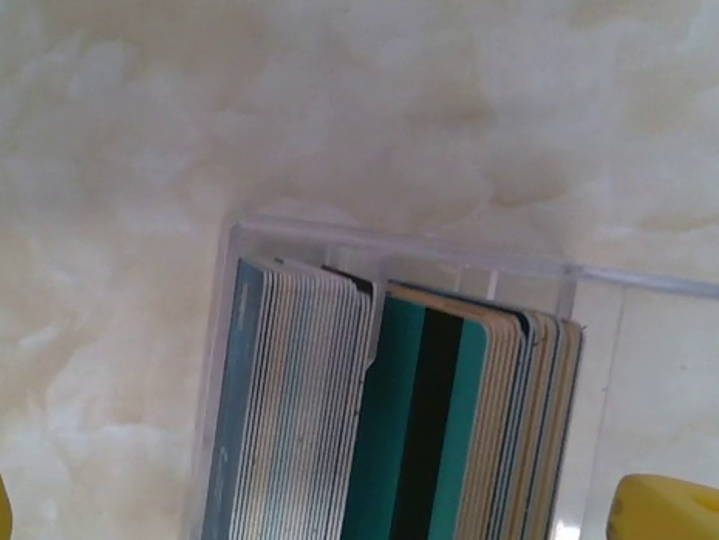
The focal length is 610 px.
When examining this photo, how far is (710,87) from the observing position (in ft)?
0.521

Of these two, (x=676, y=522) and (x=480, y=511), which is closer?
(x=676, y=522)

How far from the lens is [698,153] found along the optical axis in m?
0.160

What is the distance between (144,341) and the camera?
179 mm

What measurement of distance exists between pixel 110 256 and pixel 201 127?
0.048m

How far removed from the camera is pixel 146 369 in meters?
0.179

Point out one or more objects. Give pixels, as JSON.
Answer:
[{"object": "clear stand", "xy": [685, 367]}]

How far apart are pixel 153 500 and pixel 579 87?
0.168 m

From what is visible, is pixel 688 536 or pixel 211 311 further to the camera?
pixel 211 311

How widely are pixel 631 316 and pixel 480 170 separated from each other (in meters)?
0.054

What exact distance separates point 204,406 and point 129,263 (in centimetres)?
4.8

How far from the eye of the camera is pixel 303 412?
11.4 centimetres

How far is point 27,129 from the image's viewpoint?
181mm

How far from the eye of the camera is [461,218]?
167 millimetres

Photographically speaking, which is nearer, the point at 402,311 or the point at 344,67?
the point at 402,311

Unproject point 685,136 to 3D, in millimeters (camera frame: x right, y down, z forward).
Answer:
(81, -33, 160)

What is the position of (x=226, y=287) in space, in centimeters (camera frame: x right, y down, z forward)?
(-3.9, 0.5, 17.5)

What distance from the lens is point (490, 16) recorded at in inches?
6.47
